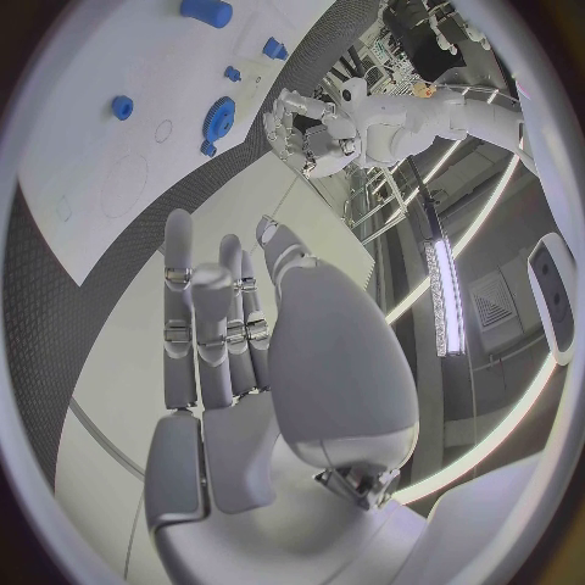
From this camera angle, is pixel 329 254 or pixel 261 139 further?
pixel 329 254

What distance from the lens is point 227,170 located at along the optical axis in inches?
14.64

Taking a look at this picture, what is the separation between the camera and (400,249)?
2.076 metres

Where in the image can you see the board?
[110,74]

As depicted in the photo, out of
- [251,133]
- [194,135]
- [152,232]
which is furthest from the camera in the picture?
[251,133]

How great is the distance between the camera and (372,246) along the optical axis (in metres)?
2.267

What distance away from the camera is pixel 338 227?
1153 millimetres

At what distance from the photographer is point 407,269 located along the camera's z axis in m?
1.913

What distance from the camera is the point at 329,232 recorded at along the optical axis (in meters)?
1.125

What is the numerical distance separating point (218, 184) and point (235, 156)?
0.077 m

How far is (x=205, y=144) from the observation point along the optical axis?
7.53 inches

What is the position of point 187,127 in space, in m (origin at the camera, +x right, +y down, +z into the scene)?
(-0.120, -0.158, 0.138)

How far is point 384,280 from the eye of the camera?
2123mm

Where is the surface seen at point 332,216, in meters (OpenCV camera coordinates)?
(0.329, -0.443, 1.139)

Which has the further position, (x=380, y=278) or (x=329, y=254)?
(x=380, y=278)

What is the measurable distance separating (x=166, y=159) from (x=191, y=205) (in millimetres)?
188

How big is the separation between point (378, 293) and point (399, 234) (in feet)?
2.845

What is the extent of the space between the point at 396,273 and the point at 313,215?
1675mm
